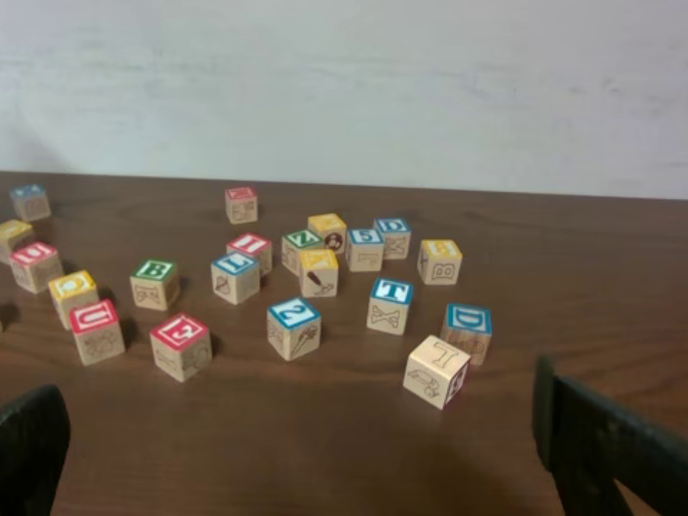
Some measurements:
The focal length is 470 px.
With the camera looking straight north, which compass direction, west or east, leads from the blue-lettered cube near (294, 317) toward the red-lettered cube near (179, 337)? west
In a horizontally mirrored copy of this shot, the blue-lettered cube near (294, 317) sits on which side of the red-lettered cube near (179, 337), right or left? left
